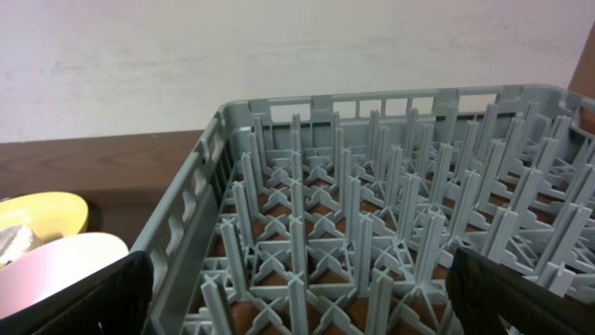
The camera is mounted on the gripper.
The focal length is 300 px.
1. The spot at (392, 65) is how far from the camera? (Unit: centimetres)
about 56 centimetres
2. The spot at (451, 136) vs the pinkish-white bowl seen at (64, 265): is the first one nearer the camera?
no
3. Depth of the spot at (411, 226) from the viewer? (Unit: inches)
about 12 inches
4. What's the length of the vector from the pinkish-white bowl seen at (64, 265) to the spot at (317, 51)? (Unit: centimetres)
about 47 centimetres
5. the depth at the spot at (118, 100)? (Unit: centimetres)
about 58 centimetres
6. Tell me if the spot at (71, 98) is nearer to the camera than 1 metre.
yes
